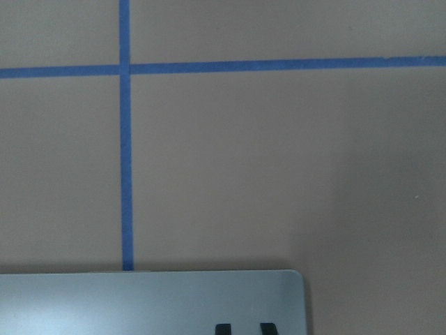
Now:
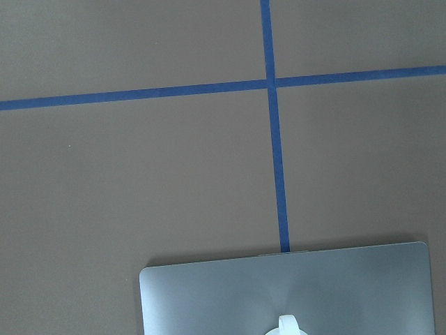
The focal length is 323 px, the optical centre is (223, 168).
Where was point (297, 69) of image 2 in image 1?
[156, 54]
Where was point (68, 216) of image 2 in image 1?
out of view
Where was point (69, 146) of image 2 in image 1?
out of view
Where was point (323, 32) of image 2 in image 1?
[188, 13]
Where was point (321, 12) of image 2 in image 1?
out of view
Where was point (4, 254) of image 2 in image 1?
out of view
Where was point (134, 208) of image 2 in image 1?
out of view
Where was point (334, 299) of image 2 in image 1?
out of view
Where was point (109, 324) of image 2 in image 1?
out of view
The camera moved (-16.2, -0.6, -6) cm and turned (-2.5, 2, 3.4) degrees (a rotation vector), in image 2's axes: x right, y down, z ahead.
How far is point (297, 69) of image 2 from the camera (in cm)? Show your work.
Same point in image 1: (156, 54)
Lens distortion: small
Without the rotation = (156, 54) rotated by (2.5, -2, -3.4) degrees = (136, 42)
Shift in x = 136 - 297 = -161 px
Pixels from centre = 136 - 223 = -87 px
Depth = (focal length * move right - pixels from centre * move ahead) / shift = (323 * (-16.2) - (-87) * (-6)) / (-161) = (-5232.6 - 522) / (-161) = -5754.6 / (-161) = 35.7 cm
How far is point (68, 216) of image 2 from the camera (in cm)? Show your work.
Same point in image 1: out of view, so can't triangulate
Depth: about 35.8 cm
